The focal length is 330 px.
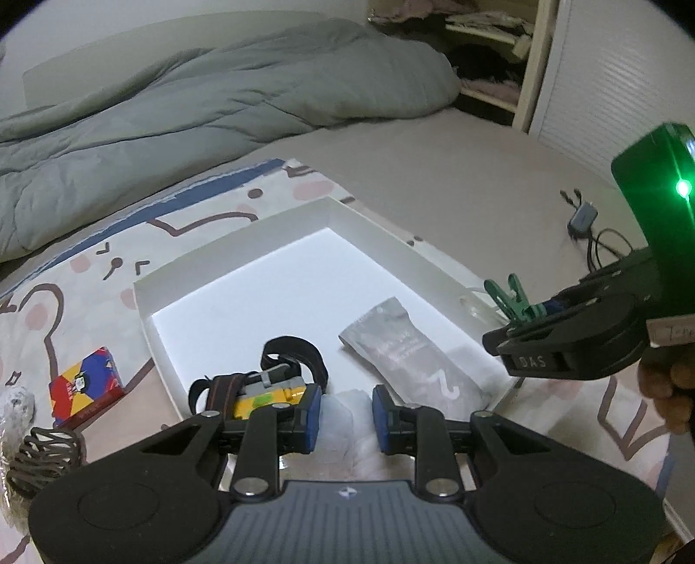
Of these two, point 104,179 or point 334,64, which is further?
point 334,64

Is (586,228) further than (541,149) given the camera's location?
No

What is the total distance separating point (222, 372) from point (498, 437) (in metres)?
0.26

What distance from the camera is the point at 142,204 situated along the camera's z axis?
501mm

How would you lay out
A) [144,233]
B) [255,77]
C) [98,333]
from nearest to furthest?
[98,333]
[144,233]
[255,77]

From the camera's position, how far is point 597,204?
2.088 feet

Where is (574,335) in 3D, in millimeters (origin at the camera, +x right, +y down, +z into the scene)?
(90, 7, 105)

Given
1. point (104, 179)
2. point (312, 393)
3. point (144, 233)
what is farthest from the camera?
point (104, 179)

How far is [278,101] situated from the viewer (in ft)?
2.08

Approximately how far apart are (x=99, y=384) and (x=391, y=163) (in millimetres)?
642

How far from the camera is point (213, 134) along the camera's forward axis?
57.3 cm

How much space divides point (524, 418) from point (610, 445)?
0.354 ft

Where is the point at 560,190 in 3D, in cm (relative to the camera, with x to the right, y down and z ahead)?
(54.5, -32.6, 65.4)

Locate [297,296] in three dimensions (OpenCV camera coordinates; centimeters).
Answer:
(-5.4, -2.2, 35.3)

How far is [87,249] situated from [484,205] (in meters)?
0.68

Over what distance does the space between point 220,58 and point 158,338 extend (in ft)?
2.90

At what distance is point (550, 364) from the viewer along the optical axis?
0.387 ft

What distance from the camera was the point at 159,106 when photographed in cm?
50.8

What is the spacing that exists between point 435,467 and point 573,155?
1.22 metres

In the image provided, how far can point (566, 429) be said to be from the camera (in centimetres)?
24.9

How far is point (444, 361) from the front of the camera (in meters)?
0.28

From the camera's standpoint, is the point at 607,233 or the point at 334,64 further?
the point at 334,64

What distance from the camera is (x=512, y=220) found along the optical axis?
0.52 metres
